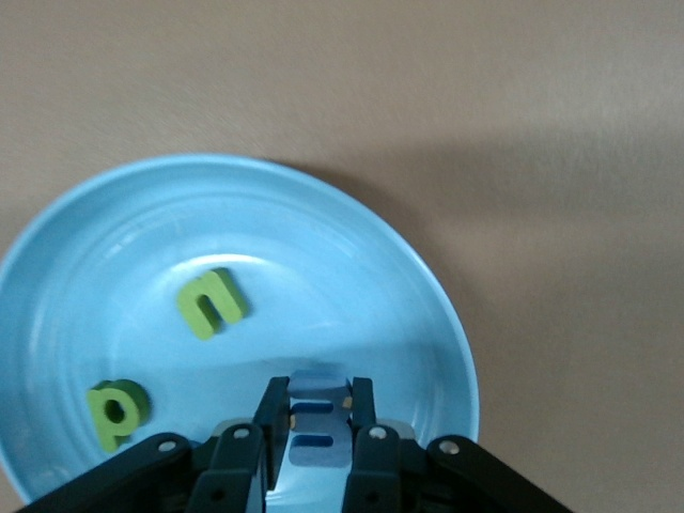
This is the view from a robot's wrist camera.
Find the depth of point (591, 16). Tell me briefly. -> Approximately 15 cm.
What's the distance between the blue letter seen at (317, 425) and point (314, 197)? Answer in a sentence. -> It comes to 8 cm.
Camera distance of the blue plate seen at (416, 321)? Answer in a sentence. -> The depth is 16 cm.
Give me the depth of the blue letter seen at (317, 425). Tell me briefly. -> Roughly 15 cm.
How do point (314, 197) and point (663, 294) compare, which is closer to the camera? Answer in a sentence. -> The closer one is point (314, 197).
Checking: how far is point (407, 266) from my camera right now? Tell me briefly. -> 15 cm, roughly.
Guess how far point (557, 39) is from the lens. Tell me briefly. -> Depth: 15 cm.
